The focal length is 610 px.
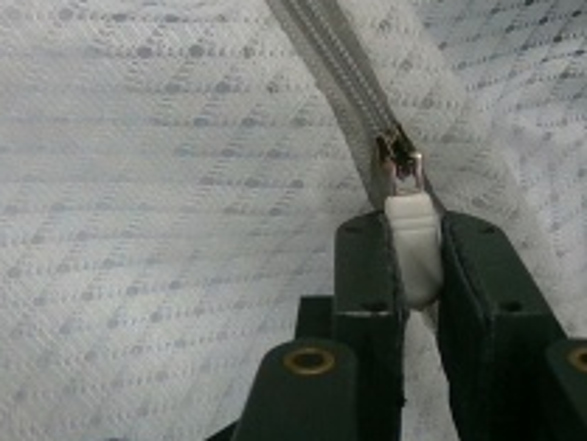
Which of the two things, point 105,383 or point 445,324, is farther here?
point 105,383

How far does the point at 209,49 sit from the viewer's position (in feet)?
0.359

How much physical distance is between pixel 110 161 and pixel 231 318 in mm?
40

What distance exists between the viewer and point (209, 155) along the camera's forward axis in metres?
0.109

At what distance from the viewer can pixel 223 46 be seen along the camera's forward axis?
110 millimetres

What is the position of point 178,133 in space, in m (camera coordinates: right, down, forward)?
(-0.019, -0.015, 0.108)

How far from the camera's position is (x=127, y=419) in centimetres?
11.3

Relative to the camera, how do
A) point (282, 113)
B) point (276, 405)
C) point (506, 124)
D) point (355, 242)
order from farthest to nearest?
point (506, 124) > point (282, 113) > point (355, 242) > point (276, 405)

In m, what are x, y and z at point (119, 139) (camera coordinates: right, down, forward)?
(-0.032, -0.015, 0.117)

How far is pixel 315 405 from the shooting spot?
0.199 feet

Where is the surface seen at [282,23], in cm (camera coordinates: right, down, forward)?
(-0.2, -3.5, 11.1)

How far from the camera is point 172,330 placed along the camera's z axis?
0.121m

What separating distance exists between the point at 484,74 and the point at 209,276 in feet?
0.250

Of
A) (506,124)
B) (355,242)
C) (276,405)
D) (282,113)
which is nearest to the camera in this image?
(276,405)

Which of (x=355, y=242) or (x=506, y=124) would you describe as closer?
(x=355, y=242)

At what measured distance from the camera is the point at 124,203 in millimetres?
126

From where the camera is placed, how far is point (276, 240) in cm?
11.0

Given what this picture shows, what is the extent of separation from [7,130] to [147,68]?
0.037 meters

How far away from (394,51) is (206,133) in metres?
0.036

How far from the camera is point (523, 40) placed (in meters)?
0.133

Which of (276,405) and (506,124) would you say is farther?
(506,124)

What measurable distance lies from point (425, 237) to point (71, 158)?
75mm

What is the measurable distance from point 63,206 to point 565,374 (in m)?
0.098
